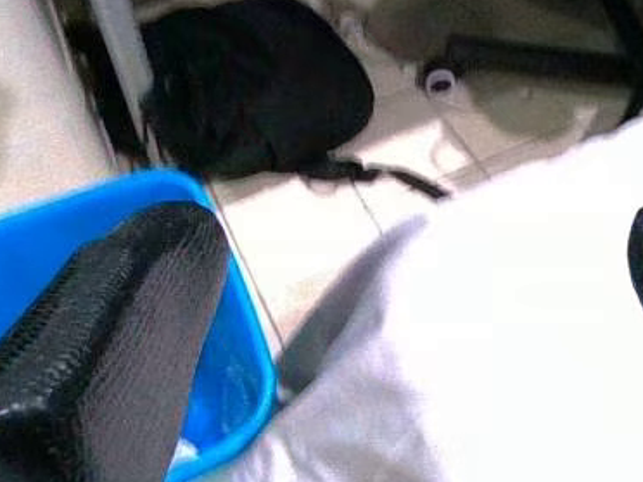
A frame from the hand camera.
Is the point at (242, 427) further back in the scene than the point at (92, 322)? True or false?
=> true
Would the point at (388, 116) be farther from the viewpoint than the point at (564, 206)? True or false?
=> true
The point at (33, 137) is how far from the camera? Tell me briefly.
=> It's roughly 84.1 centimetres from the lens.
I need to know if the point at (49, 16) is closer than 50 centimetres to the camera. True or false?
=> false
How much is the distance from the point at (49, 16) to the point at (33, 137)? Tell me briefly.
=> Estimated: 14.2 centimetres.
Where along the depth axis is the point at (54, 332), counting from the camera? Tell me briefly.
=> Looks like 6.7 centimetres.
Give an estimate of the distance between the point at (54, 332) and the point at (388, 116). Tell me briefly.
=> roughly 101.6 centimetres
